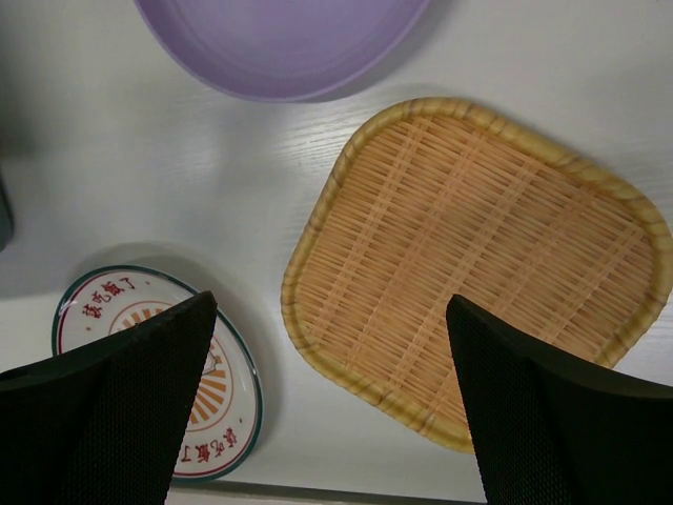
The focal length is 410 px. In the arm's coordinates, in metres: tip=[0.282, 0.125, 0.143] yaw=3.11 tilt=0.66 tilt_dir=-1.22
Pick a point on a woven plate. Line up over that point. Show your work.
Woven plate: at (445, 200)
Going straight down, the gripper lands at: (391, 232)
Error right in the image ≈ 0.032 m
Error up in the image ≈ 0.021 m
Image right, in the arm's axes = (cos(yaw), sin(yaw)) = (cos(3.11), sin(3.11)) = (-1.000, 0.032)
Image up, in the arm's axes = (-sin(yaw), cos(yaw)) = (-0.032, -1.000)
Move = error right * image right + error up * image up = 0.032 * (-1.000, 0.032) + 0.021 * (-0.032, -1.000) = (-0.033, -0.020) m
Goal = tip + move = (0.282, 0.125) + (-0.033, -0.020) = (0.249, 0.105) m
Length of the move = sqrt((-0.033)^2 + (-0.020)^2) = 0.039 m
Lined up before moving (within 0.02 m)? 0.039 >= 0.02, so no
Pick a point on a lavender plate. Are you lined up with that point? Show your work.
Lavender plate: at (256, 49)
Going straight down, the gripper lands at: (391, 232)
Error right in the image ≈ -0.090 m
Error up in the image ≈ 0.111 m
Image right, in the arm's axes = (cos(yaw), sin(yaw)) = (cos(3.11), sin(3.11)) = (-1.000, 0.032)
Image up, in the arm's axes = (-sin(yaw), cos(yaw)) = (-0.032, -1.000)
Move = error right * image right + error up * image up = -0.090 * (-1.000, 0.032) + 0.111 * (-0.032, -1.000) = (0.086, -0.114) m
Goal = tip + move = (0.282, 0.125) + (0.086, -0.114) = (0.368, 0.011) m
Length of the move = sqrt(0.086^2 + (-0.114)^2) = 0.143 m
Lined up (within 0.02 m)? 0.143 >= 0.02, so no
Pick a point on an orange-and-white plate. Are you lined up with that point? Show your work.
Orange-and-white plate: at (108, 300)
Going straight down, the gripper lands at: (391, 232)
Error right in the image ≈ -0.232 m
Error up in the image ≈ -0.070 m
Image right, in the arm's axes = (cos(yaw), sin(yaw)) = (cos(3.11), sin(3.11)) = (-1.000, 0.032)
Image up, in the arm's axes = (-sin(yaw), cos(yaw)) = (-0.032, -1.000)
Move = error right * image right + error up * image up = -0.232 * (-1.000, 0.032) + (-0.070) * (-0.032, -1.000) = (0.234, 0.063) m
Goal = tip + move = (0.282, 0.125) + (0.234, 0.063) = (0.516, 0.188) m
Length of the move = sqrt(0.234^2 + 0.063^2) = 0.242 m
Lined up (within 0.02 m)? 0.242 >= 0.02, so no
